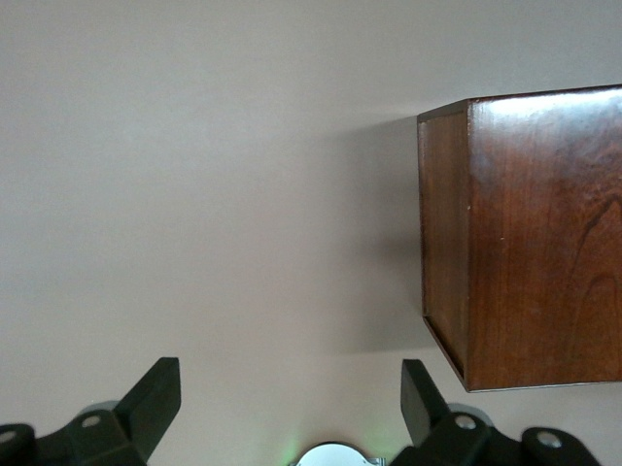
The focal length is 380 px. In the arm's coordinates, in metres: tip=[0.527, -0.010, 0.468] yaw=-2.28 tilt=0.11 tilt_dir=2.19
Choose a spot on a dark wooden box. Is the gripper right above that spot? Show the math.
Dark wooden box: at (521, 170)
Going straight down, the gripper lands at: (315, 219)
Offset right in the image: about 0.229 m
Offset up in the image: about 0.082 m
Image right, in the arm's axes = (cos(yaw), sin(yaw)) = (cos(-2.28), sin(-2.28)) = (-0.651, -0.759)
Image up, in the arm's axes = (-sin(yaw), cos(yaw)) = (0.759, -0.651)
Move = offset right * image right + offset up * image up = 0.229 * (-0.651, -0.759) + 0.082 * (0.759, -0.651) = (-0.087, -0.227) m
Goal = tip + move = (0.527, -0.010) + (-0.087, -0.227) = (0.440, -0.237) m
Length of the move = sqrt((-0.087)^2 + (-0.227)^2) = 0.243 m
Lined up (within 0.02 m)? 0.243 >= 0.02, so no
